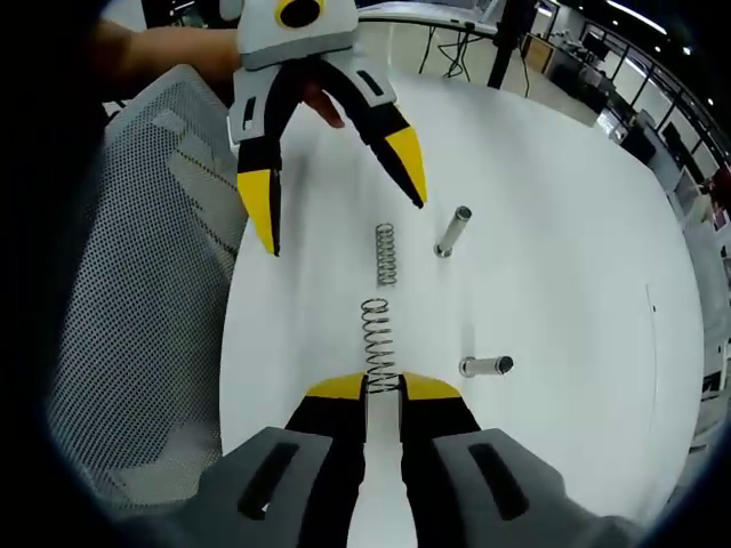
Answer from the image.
1. What's the distance from my viewpoint to the held spring at (376, 337)? A rough figure will do. Reply in plain English.
It's roughly 7 inches from the lens.
2. Is the surface at (419, 340) nearer than 5 inches to the camera or not? Write 1 for yes and 0 for no.
0
3. Give me the range from the camera to the surface at (447, 130). A rough figure will do. Reply in plain English.
11 inches or so.
4. Camera-to-surface at (551, 159) range? A rough figure will do. Reply in plain English.
The surface at (551, 159) sits about 11 inches away.
5. Is the surface at (246, 179) or is the surface at (199, 384) the farther one from the camera? Reply in plain English.
the surface at (199, 384)
6. is the surface at (331, 396) further away than 1.6 inches from cam
Write 1 for yes and 0 for no.
1
7. distance the surface at (447, 130) and the held spring at (376, 337)
A rough figure will do. Reply in plain English.
That's roughly 11 inches.
8. Along the viewing direction, how far away is the surface at (226, 274)? A rough figure will do. Reply in plain English.
The camera is 9 inches from the surface at (226, 274).
